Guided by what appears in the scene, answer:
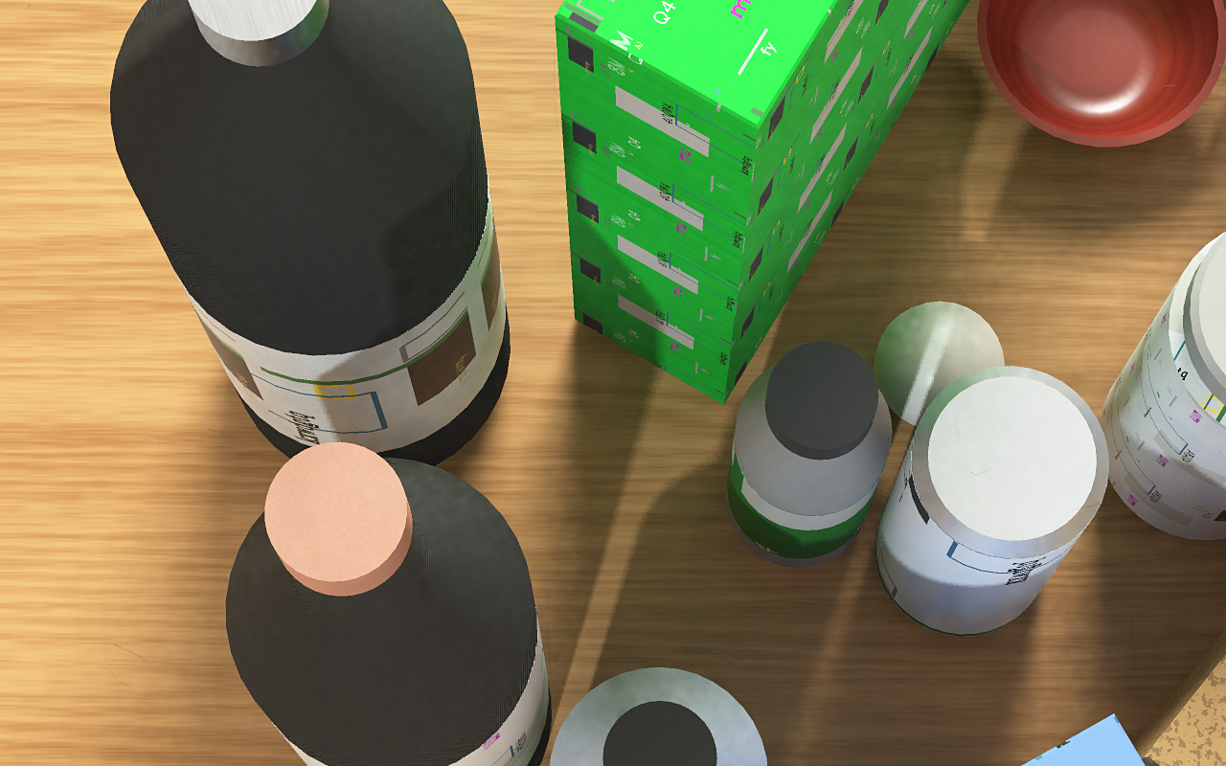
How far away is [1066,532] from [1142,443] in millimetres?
87

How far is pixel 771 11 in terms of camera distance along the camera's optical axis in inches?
27.83

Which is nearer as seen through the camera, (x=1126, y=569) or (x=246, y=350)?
(x=246, y=350)

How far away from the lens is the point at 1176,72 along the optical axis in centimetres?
97.4

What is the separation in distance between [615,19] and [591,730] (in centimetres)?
21.6

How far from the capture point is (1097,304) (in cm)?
96.4

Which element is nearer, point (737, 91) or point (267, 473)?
point (737, 91)

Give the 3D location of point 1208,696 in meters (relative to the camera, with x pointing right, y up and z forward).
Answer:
(0.163, -0.086, 0.835)

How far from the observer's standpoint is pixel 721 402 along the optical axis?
95.5cm

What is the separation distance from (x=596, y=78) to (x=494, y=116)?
0.251m

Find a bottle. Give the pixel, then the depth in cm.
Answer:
[807, 455], 82.7 cm

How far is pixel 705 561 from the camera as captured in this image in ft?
3.100

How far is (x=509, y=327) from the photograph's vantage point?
0.958 meters

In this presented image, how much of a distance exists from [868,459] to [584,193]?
108 mm

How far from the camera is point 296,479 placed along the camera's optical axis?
0.644 metres

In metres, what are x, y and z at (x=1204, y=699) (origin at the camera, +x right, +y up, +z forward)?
(0.162, -0.086, 0.834)

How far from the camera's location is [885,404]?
2.820 feet

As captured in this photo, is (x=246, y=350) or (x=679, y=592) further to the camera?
(x=679, y=592)
